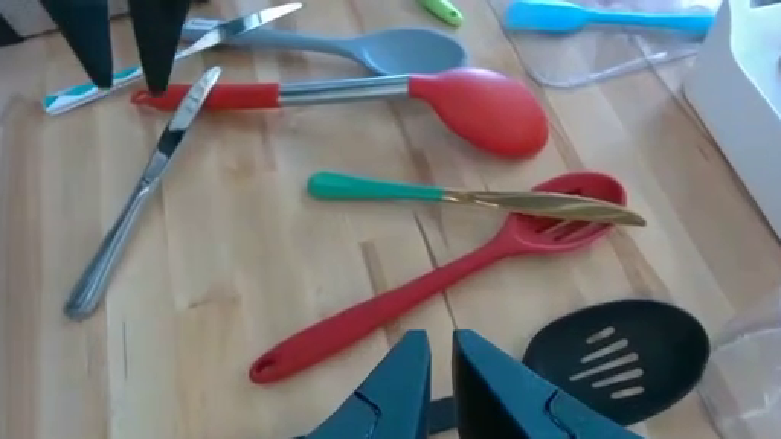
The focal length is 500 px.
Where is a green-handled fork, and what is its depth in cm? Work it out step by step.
Location: (418, 192)
Opposite edges: (307, 184), (636, 214)
Span in pixels = √((636 - 307)² + (214 - 184)²) = 330 px
Actual span ≈ 22.5 cm
Distance from the camera = focal length × actual span / span in pixels = 500 × 22.5 / 330 = 34.1 cm
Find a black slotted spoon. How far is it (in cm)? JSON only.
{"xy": [617, 354], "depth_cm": 29.8}
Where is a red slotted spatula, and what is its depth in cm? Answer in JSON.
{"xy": [418, 298], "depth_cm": 31.7}
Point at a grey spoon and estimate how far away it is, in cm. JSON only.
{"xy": [403, 49], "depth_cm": 39.8}
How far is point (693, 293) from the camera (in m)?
0.322
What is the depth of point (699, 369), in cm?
26.9
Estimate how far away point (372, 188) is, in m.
0.354
